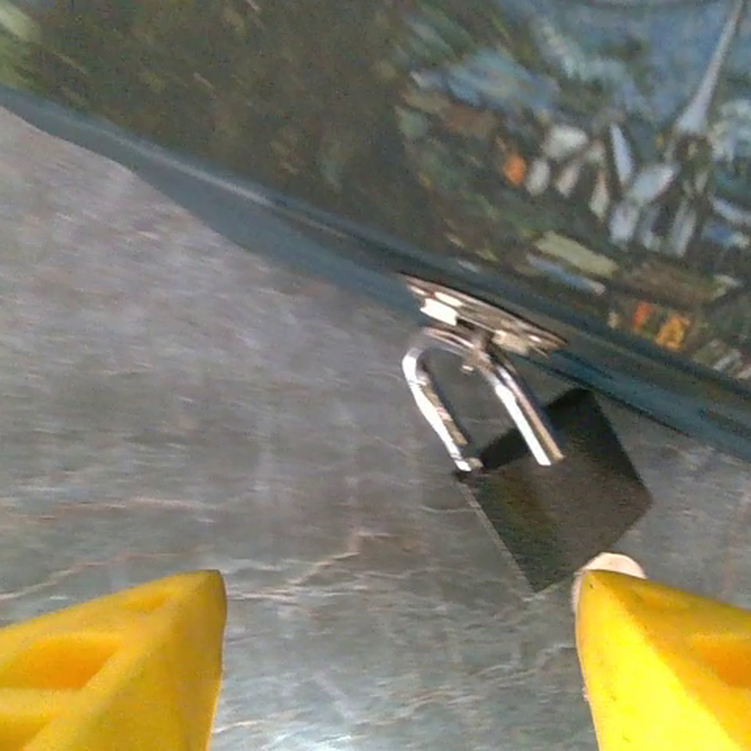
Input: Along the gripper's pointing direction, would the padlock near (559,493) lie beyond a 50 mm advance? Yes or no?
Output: no
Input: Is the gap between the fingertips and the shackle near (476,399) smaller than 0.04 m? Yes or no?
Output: no
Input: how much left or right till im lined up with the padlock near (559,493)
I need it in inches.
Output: right by 1.2 in
